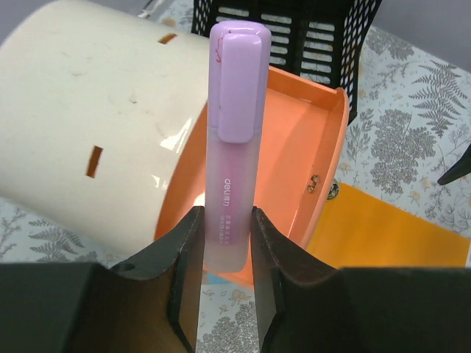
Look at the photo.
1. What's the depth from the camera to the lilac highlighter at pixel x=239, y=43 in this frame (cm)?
Approx. 10.8 cm
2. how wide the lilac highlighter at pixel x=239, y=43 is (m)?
Approx. 0.023 m
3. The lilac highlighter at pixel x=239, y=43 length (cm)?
Approx. 12.1 cm
